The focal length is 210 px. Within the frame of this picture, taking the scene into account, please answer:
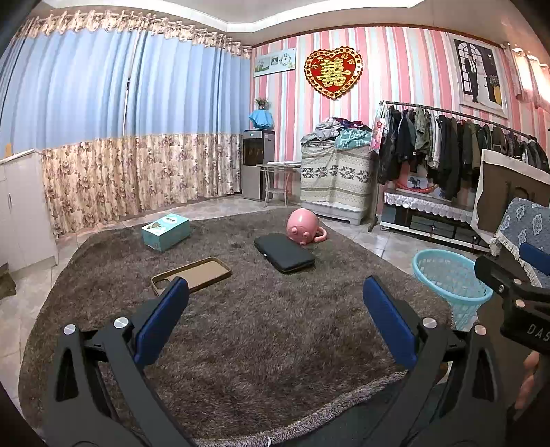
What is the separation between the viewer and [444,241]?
1.64 m

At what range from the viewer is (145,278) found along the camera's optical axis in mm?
343

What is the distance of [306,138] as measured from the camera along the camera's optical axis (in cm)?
216.9

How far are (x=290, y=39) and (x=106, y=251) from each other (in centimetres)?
347.6

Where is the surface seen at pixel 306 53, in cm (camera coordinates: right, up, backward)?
(45.3, 238.1, -227.3)

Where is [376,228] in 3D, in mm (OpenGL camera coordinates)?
(1066, -55, -2080)

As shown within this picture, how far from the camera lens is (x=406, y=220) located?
1.89 m

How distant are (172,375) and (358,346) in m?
0.23

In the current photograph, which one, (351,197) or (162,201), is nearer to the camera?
(351,197)

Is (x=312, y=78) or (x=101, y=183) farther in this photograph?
(x=312, y=78)

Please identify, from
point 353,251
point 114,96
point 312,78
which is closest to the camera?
point 353,251

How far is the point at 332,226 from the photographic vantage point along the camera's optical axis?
2.08m

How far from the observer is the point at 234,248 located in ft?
1.59

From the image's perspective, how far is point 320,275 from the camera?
0.39m

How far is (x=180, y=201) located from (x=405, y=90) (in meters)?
3.12

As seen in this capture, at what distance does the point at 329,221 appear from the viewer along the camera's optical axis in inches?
88.33

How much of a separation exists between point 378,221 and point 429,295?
2133mm

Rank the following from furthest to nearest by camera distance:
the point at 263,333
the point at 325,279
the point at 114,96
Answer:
the point at 114,96
the point at 325,279
the point at 263,333

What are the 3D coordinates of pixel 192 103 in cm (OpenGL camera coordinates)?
(-106.2, 154.1, -228.7)

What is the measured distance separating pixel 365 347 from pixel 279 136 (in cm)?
305.6

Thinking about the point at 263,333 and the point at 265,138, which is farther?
the point at 265,138

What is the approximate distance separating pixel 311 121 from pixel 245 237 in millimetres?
2534

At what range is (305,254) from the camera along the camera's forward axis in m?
0.43
